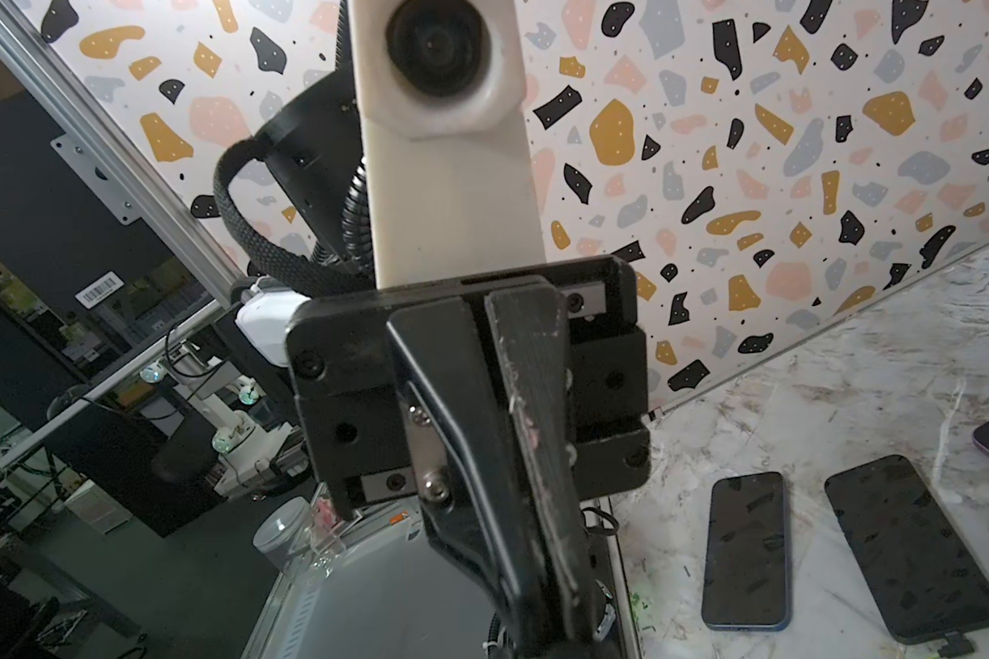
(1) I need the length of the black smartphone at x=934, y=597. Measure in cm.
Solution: 13.9 cm
